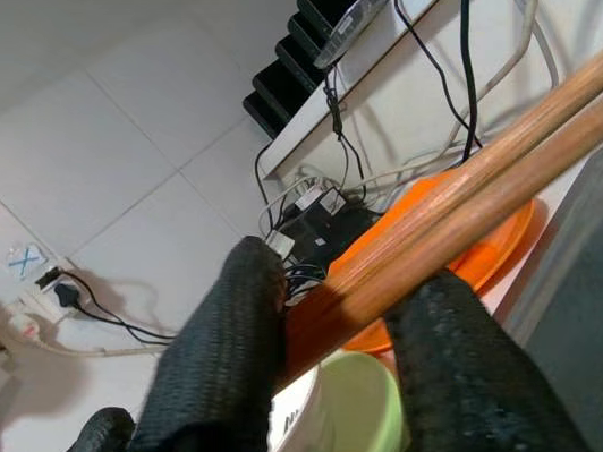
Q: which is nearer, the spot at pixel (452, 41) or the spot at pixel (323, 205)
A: spot at pixel (452, 41)
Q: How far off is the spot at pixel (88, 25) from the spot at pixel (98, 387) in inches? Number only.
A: 27.2
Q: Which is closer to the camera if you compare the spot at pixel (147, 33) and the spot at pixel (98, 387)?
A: spot at pixel (98, 387)
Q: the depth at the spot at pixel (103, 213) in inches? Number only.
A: 32.9
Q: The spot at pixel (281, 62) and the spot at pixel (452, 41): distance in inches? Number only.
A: 15.4
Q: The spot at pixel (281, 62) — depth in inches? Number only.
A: 32.2
